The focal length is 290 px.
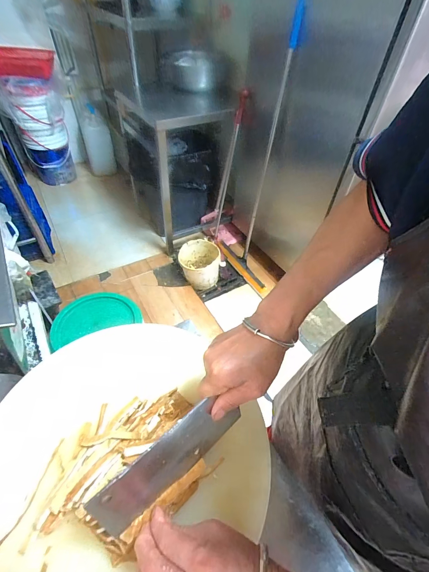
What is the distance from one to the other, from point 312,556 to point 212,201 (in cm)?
195.7

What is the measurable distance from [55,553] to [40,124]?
101.81 inches

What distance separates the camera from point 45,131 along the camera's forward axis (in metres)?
2.186

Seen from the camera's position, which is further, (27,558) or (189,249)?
(189,249)

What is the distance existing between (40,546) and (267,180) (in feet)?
5.772

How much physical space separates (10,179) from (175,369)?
156.8 cm

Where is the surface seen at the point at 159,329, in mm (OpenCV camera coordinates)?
(-94, 73, 490)

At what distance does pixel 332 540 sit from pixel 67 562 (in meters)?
0.301

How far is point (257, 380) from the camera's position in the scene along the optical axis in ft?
0.994

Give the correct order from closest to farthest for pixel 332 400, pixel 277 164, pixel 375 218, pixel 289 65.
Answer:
pixel 375 218 < pixel 332 400 < pixel 289 65 < pixel 277 164

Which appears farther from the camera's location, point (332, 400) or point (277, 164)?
point (277, 164)

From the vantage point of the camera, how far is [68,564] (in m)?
0.299

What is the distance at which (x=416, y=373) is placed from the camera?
0.675 ft

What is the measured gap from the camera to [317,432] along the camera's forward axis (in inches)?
16.17

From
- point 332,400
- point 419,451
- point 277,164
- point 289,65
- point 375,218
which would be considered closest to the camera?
point 419,451

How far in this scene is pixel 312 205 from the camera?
1.983 m

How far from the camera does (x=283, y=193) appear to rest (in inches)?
72.12

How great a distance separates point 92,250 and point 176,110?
3.461 feet

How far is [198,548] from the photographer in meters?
0.255

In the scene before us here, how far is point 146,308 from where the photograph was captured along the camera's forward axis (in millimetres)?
1571

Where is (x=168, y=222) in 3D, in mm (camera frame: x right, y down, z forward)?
(-290, -401, 1824)

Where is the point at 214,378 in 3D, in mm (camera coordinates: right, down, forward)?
(0, 96, 299)

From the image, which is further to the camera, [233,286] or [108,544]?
[233,286]
